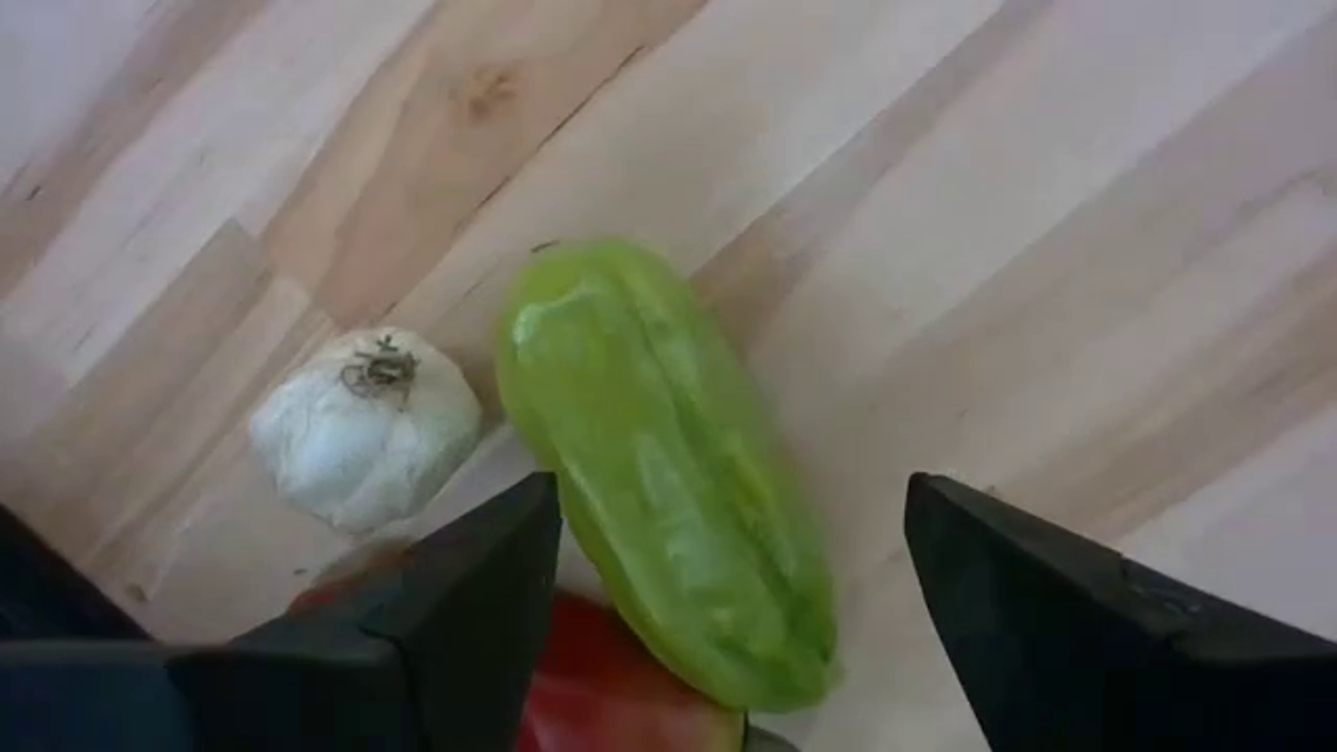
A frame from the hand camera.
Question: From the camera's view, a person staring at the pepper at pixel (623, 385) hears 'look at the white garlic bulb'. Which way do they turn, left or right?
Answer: left

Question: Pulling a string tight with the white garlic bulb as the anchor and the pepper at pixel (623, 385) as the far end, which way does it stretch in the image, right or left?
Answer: right

